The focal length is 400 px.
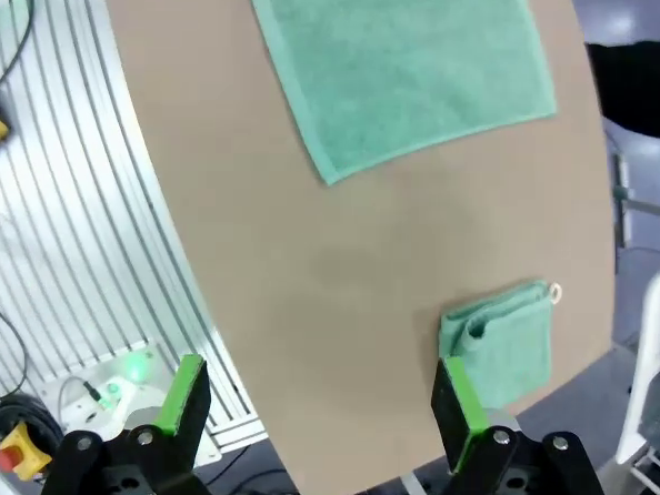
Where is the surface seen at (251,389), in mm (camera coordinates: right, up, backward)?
(-91, -164, -440)

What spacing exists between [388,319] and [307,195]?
174 millimetres

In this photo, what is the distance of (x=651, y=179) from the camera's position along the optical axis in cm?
174.3

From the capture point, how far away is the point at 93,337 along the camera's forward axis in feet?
1.68

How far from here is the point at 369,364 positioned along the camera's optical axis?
0.47m

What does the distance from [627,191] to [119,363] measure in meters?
2.04

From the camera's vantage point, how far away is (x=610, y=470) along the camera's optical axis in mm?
2519

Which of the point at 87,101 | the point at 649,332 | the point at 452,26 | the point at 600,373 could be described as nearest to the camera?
the point at 452,26

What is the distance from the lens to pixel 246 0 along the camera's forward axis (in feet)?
1.13

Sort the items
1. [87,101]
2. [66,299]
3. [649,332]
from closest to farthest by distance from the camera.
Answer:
[87,101], [66,299], [649,332]

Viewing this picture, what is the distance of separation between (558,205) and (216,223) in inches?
17.46

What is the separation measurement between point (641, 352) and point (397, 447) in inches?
24.11

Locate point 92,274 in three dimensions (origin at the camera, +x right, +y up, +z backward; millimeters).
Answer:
(-332, -38, -493)

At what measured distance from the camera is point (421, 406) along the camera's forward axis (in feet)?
1.68

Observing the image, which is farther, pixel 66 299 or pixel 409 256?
pixel 66 299

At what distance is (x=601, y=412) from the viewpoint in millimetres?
2149

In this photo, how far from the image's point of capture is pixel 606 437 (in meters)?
2.29

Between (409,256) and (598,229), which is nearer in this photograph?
(409,256)

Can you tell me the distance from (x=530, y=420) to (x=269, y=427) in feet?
6.64

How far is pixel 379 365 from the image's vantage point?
0.47m

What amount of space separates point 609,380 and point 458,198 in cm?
250.5

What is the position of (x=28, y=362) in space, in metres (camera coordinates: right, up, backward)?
(-0.481, -0.183, -0.491)

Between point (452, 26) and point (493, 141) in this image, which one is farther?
point (493, 141)
